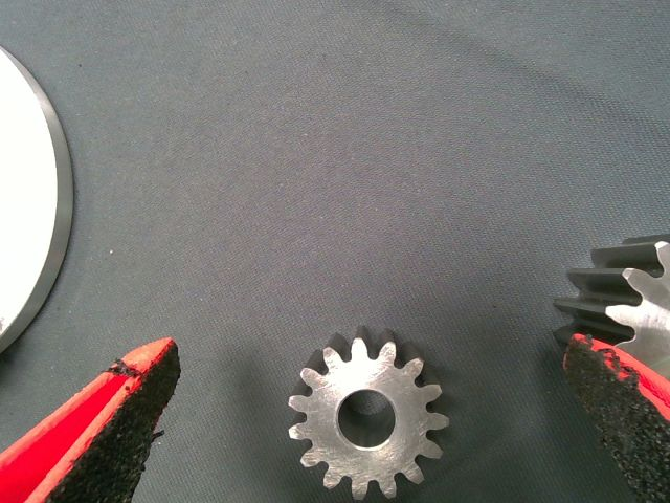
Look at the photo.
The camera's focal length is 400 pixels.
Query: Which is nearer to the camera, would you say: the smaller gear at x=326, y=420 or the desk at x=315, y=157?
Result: the smaller gear
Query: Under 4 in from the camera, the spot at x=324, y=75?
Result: no
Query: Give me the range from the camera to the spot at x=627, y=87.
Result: 129 mm
